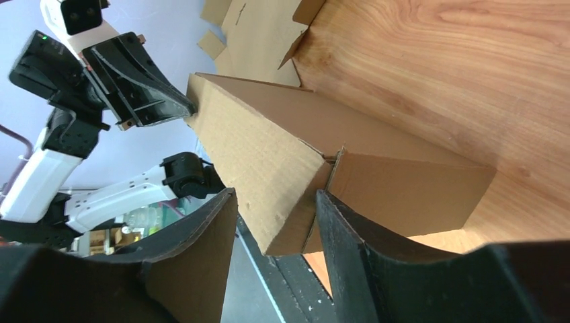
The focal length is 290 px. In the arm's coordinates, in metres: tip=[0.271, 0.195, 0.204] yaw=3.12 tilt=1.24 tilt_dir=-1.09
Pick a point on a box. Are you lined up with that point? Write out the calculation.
Box: pixel (292, 145)
Going straight down, the gripper lands at: (289, 194)
Offset right in the picture ≈ -0.004 m
Offset up in the picture ≈ 0.028 m
Picture right, in the arm's axes = (cos(yaw), sin(yaw)) = (cos(3.12), sin(3.12)) = (-1.000, 0.022)
Picture up, in the arm's axes = (-sin(yaw), cos(yaw)) = (-0.022, -1.000)
Move = offset right × picture right + offset up × picture up = -0.004 × (-1.000, 0.022) + 0.028 × (-0.022, -1.000) = (0.003, -0.028) m
New position = tip + move = (0.271, 0.195) + (0.003, -0.028) = (0.274, 0.167) m
Distance to move = √(0.003² + (-0.028)²) = 0.028 m
Lined up (within 0.02 m)? 0.028 ≥ 0.02, so no
